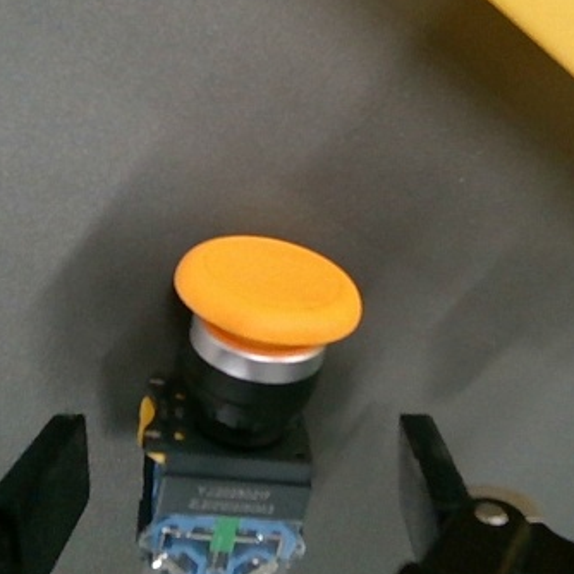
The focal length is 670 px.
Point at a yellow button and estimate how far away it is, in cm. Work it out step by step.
Pixel: (270, 296)
Edge pixels: (176, 278), (360, 311)
Size in pixels = sqrt((360 - 176)**2 + (311 - 278)**2) = 187 px
Physical size ~ 3.9 cm
Depth = focal length * physical size / size in pixels = 670 * 3.9 / 187 = 14.0 cm
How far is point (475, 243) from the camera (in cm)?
16.4
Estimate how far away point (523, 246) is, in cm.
16.6
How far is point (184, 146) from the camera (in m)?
0.145
